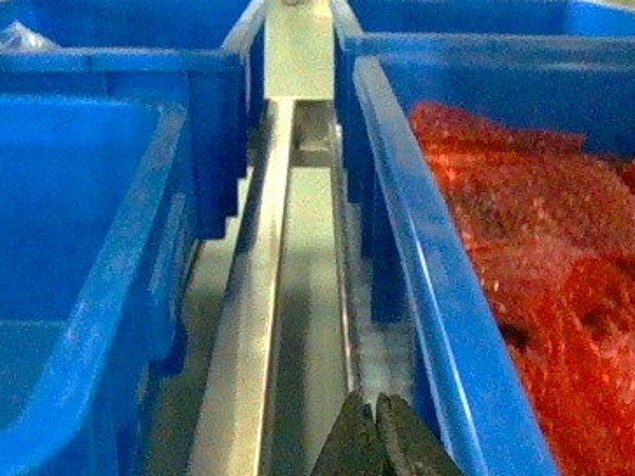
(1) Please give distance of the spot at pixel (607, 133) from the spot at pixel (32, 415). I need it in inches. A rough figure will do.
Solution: approx. 22 inches
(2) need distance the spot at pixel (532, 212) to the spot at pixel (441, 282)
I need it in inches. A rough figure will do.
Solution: approx. 10 inches
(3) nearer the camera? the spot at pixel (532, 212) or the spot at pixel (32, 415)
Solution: the spot at pixel (32, 415)
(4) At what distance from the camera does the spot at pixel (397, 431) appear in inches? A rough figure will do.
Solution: approx. 4 inches
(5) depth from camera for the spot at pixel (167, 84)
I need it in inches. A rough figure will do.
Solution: approx. 22 inches
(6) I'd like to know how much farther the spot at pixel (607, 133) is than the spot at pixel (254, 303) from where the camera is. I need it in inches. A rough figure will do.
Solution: approx. 4 inches
